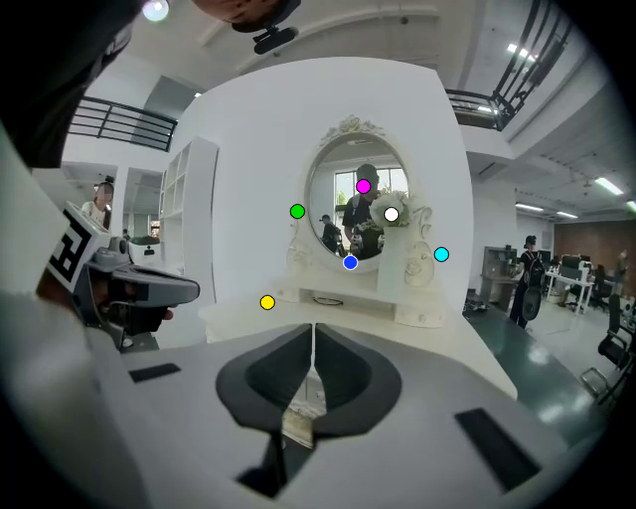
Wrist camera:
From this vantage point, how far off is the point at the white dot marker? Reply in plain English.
About 37.9 centimeters from the camera.

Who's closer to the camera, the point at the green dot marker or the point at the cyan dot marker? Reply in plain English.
The nearer one is the point at the cyan dot marker.

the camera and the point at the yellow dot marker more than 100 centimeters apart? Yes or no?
no

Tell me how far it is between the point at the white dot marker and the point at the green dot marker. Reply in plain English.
I get 44.9 centimeters.

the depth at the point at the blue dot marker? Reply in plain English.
61.2 centimeters from the camera.

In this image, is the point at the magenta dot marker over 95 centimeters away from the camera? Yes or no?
no

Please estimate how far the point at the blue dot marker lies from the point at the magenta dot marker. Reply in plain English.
Around 33.0 centimeters.

